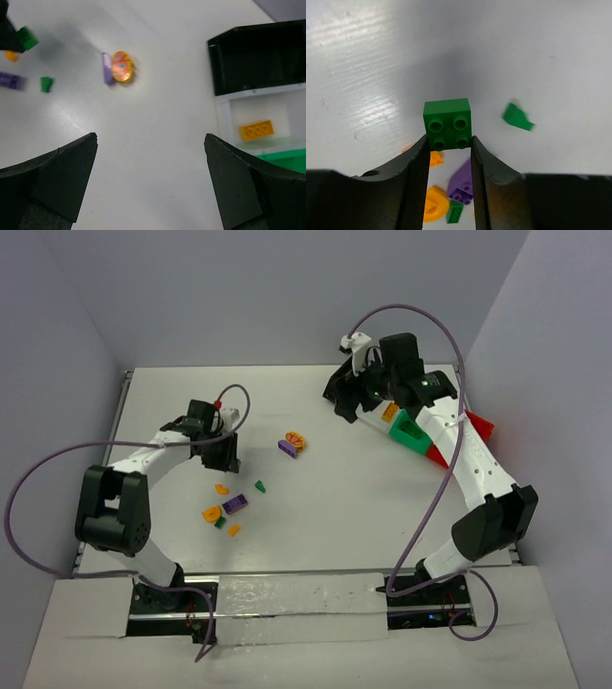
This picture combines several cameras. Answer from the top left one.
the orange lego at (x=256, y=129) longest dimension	7.0 cm.
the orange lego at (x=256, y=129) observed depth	40.0 cm.
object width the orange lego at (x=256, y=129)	3.2 cm.
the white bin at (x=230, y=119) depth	37.4 cm.
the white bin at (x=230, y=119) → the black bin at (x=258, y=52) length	17.9 cm.
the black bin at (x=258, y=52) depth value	42.4 cm.
